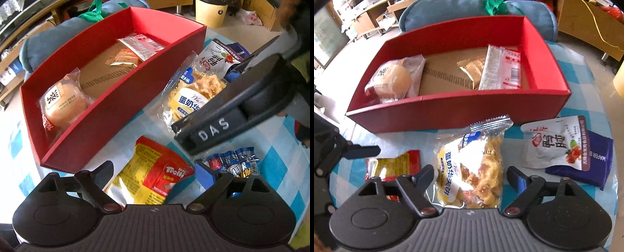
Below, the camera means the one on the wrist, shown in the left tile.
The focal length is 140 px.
Tell me which of the Trolli bag near column 153, row 180 and the surface at column 200, row 36 sits nearer to the lens.
Options: the surface at column 200, row 36 | the Trolli bag near column 153, row 180
the Trolli bag near column 153, row 180

Tell me which of the surface at column 107, row 135 and the surface at column 207, row 32 sits nearer to the lens.
Options: the surface at column 207, row 32 | the surface at column 107, row 135
the surface at column 107, row 135

If you measured straight from the Trolli bag near column 153, row 180 to the surface at column 97, row 118 with a ruler, what would you get?
Options: 8.3 centimeters | 12.4 centimeters
8.3 centimeters

how far between the surface at column 107, row 135 and the surface at column 62, row 116
Options: 18.8 centimeters | 12.8 centimeters | 5.9 centimeters | 8.7 centimeters
5.9 centimeters

Say the depth of the surface at column 139, row 78.
Options: 8.6 centimeters | 14.8 centimeters | 25.4 centimeters
14.8 centimeters

